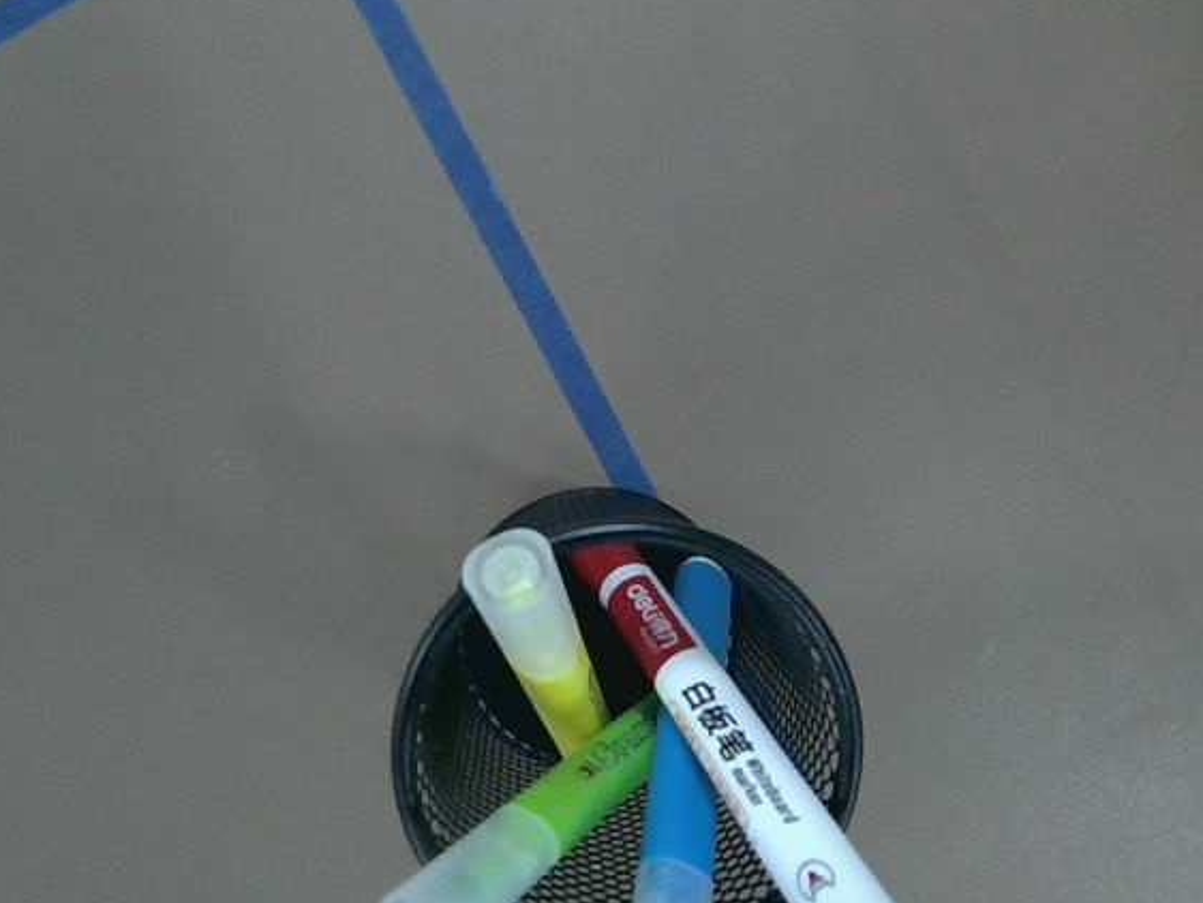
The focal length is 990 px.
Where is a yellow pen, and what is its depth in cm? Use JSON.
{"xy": [514, 583], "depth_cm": 16.5}
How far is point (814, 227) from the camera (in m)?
0.272
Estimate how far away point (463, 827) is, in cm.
20.6
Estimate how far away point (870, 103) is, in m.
0.269
